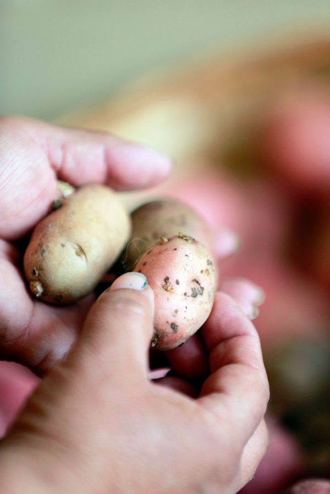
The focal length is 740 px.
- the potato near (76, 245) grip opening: 30 mm
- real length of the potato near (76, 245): 48 mm
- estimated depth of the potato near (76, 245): 268 mm
